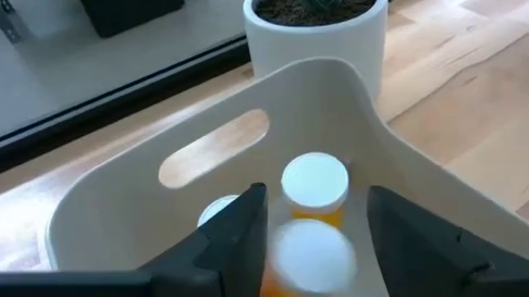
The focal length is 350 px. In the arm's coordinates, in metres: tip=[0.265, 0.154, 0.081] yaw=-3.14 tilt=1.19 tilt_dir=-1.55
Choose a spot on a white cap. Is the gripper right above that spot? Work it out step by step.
White cap: pixel (309, 265)
Going straight down, the gripper lands at: (319, 230)
Gap right in the picture ~ -0.004 m
Gap up in the picture ~ -0.013 m
Picture right, in the arm's axes = (cos(yaw), sin(yaw)) = (cos(-3.14), sin(-3.14)) = (-1.000, -0.002)
Picture up, in the arm's axes = (-sin(yaw), cos(yaw)) = (0.002, -1.000)
Move = gap right * picture right + gap up * picture up = -0.004 * (-1.000, -0.002) + (-0.013) * (0.002, -1.000) = (0.004, 0.013) m
New position = tip + move = (0.265, 0.154) + (0.004, 0.013) = (0.269, 0.167) m
Distance to move = sqrt(0.004**2 + 0.013**2) = 0.014 m
Lined up (within 0.02 m)? 0.014 < 0.02, so yes
